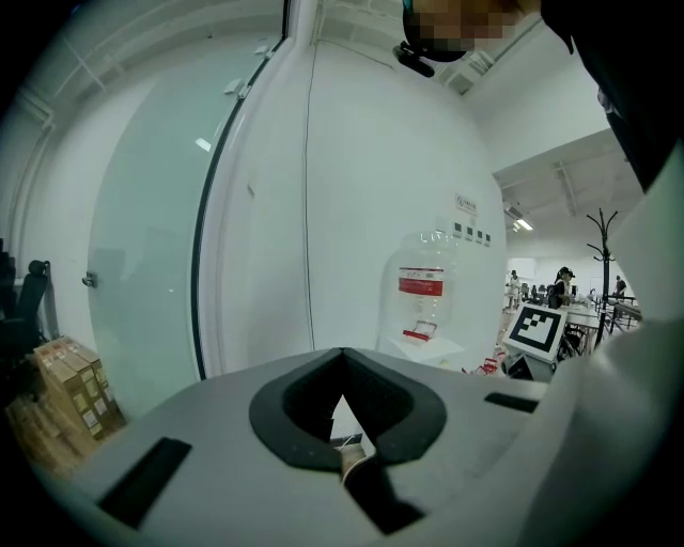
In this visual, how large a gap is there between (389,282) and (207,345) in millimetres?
741

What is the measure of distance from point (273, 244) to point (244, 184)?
255 millimetres

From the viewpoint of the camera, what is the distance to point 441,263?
54.7cm

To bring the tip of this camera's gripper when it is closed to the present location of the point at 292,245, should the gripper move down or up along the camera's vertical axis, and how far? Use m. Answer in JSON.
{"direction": "up", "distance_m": 0.165}

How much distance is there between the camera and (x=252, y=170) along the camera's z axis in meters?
0.534

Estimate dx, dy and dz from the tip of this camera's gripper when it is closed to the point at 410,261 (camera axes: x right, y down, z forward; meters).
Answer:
(0.273, -0.097, 0.511)

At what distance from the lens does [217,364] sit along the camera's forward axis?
353 mm

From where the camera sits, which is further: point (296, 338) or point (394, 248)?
point (394, 248)

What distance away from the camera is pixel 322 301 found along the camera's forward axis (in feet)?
2.245

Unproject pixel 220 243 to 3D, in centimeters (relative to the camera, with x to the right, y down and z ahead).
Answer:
(-33.0, -7.9, 37.8)

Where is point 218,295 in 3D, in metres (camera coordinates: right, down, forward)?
(-0.339, 0.065, 0.380)

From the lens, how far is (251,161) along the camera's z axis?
0.501 meters

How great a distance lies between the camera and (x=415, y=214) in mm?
790

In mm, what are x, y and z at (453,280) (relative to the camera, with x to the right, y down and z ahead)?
(442, 33, 560)

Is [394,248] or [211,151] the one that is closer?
[211,151]

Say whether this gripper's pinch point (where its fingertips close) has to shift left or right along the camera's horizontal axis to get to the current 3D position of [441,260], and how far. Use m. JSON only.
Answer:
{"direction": "right", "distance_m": 0.371}

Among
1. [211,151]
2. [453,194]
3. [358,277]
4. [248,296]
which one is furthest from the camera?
[453,194]

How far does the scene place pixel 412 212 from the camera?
2.577 ft

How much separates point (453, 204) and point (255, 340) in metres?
1.324

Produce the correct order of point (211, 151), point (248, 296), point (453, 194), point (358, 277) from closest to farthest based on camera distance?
point (211, 151) → point (248, 296) → point (358, 277) → point (453, 194)

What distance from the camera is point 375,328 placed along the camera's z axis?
750 mm

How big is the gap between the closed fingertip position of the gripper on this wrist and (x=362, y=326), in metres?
0.662

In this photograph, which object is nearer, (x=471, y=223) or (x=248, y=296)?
(x=248, y=296)

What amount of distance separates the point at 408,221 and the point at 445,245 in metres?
0.278

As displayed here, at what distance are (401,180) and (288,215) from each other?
617mm

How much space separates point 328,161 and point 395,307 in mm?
783

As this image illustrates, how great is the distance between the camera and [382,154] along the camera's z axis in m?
0.743
